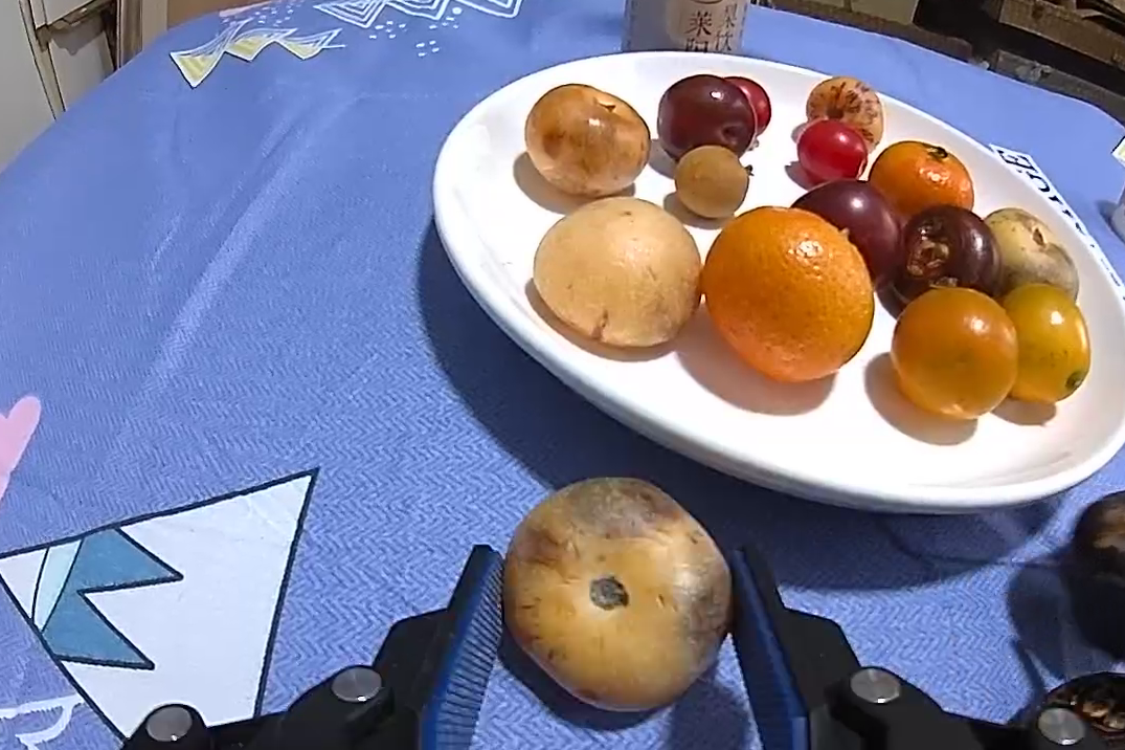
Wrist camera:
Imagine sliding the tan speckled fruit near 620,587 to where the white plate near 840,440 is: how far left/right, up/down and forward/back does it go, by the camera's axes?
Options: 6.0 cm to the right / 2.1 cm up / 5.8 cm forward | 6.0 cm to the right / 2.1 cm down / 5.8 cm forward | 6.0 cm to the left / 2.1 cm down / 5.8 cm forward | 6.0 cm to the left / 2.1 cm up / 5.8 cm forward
6.0 cm to the right / 2.1 cm up / 5.8 cm forward
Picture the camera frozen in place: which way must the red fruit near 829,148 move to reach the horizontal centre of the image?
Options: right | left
left
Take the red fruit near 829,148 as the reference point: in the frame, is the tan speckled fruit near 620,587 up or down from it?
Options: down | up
down
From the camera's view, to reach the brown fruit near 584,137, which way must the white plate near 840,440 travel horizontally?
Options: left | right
left
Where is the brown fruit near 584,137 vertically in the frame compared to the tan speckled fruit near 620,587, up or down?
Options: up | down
up
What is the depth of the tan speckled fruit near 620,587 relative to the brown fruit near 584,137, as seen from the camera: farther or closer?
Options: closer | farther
closer
